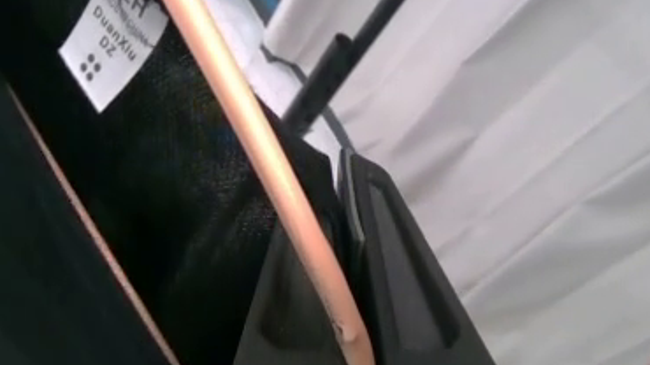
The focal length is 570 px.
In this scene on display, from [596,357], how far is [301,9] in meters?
1.18

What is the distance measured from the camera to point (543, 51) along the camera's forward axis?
125.0 cm

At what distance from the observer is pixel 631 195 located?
1177 millimetres

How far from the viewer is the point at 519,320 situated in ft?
4.61

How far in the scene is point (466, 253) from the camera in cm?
150.0

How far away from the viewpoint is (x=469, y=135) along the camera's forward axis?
4.716 ft

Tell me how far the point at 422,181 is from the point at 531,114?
339 mm

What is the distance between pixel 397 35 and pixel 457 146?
13.51 inches

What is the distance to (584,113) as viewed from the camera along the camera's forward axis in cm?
122.6

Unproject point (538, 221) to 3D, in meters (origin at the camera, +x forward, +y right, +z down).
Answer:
(1.343, 0.491, 0.092)

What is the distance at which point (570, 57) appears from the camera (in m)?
1.22

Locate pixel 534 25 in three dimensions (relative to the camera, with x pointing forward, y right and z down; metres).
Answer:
(1.244, 0.447, -0.336)

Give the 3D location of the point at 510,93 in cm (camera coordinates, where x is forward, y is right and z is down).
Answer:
(133.2, 42.3, -20.3)

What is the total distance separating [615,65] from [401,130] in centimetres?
56.2

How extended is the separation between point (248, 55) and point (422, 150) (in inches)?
24.34

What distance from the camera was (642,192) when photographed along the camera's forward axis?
3.819 ft

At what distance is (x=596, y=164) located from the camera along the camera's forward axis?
1224mm
